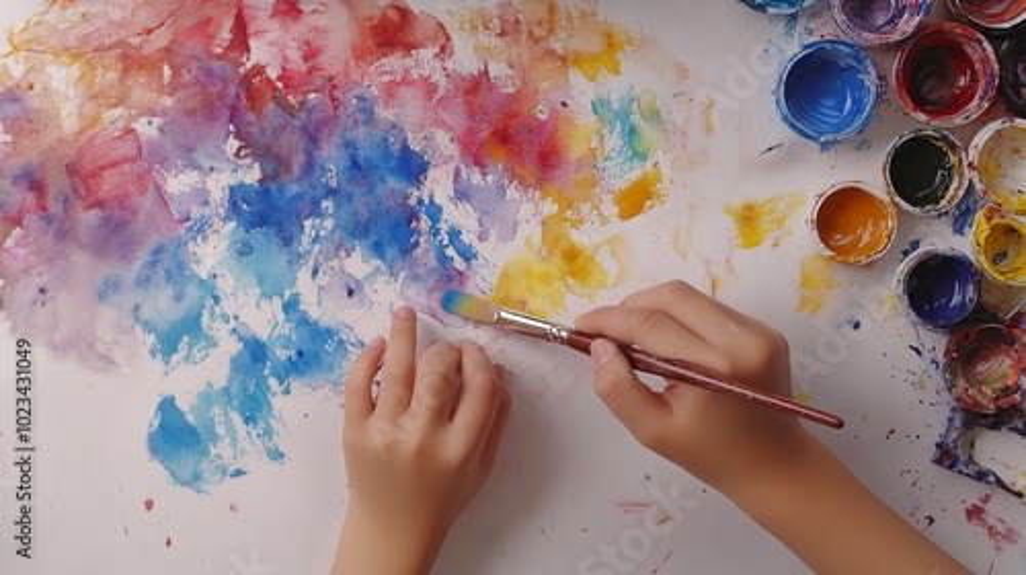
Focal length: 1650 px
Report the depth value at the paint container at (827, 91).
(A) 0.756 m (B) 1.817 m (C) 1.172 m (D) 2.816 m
A
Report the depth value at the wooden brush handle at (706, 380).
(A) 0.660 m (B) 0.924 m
A
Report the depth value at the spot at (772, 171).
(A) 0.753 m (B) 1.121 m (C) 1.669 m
A
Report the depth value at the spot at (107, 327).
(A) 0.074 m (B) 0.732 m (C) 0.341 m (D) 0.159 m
B
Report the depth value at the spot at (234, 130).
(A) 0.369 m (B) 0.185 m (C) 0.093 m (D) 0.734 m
D
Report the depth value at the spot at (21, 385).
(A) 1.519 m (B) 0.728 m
B
